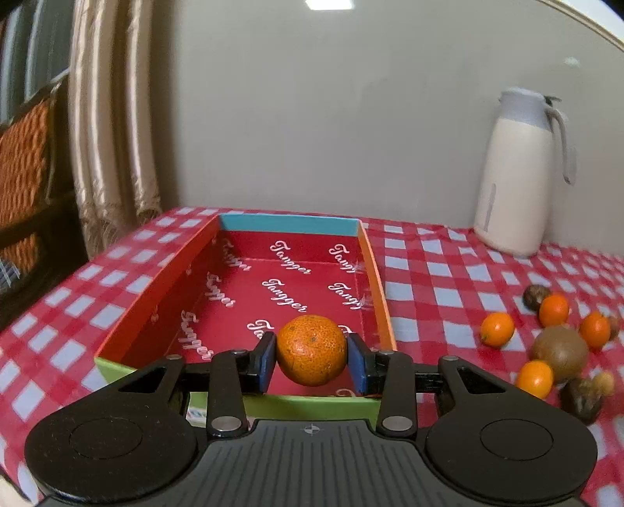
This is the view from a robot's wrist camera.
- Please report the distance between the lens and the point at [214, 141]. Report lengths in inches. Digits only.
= 21.0
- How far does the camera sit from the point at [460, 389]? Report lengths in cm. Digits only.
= 7.2
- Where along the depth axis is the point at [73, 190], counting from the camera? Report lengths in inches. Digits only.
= 19.8
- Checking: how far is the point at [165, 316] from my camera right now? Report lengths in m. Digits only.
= 0.210
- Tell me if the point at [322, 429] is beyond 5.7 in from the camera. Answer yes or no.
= no
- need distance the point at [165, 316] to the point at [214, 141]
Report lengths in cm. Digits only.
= 44.8
